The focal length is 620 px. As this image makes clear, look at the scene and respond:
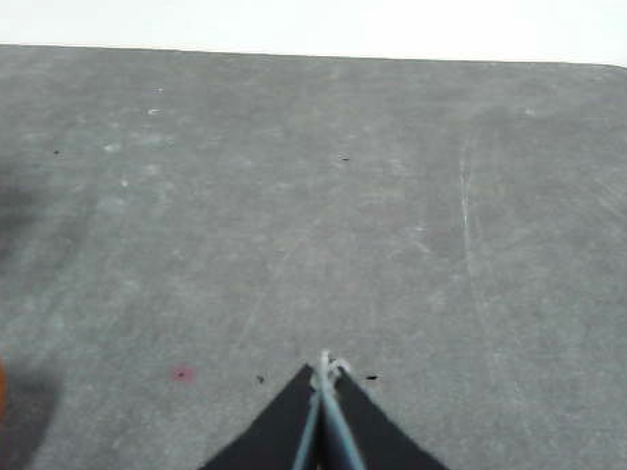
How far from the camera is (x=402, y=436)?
0.096 meters

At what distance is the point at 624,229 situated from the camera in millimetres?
422

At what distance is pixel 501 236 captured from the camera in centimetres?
40.7

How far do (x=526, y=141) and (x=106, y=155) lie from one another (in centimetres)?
35.2

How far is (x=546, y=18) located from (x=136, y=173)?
51.2 cm

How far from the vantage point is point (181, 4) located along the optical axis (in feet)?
2.312

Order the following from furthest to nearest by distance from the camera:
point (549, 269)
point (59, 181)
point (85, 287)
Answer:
1. point (59, 181)
2. point (549, 269)
3. point (85, 287)

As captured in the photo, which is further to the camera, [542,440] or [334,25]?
[334,25]

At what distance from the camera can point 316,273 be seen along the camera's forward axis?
365 millimetres

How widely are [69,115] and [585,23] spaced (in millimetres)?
568

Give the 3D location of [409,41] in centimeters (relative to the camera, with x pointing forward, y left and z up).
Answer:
(72.8, -11.2, 22.5)

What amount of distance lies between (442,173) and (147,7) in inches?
16.35

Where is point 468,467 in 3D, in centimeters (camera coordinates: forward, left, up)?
(25.2, -6.4, -9.7)

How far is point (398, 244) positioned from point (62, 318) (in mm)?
201

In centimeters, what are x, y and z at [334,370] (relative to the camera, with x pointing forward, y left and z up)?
(12.5, -0.4, -2.8)

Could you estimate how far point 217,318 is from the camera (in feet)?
1.073

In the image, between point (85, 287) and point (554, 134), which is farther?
point (554, 134)

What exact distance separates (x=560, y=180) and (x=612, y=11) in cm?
34.6

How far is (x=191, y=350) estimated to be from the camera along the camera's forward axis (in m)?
0.306

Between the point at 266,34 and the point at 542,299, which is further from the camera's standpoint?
the point at 266,34

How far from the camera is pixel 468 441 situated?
264 millimetres

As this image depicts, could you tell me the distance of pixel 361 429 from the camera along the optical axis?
9.7cm

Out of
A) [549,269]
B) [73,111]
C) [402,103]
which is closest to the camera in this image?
[549,269]
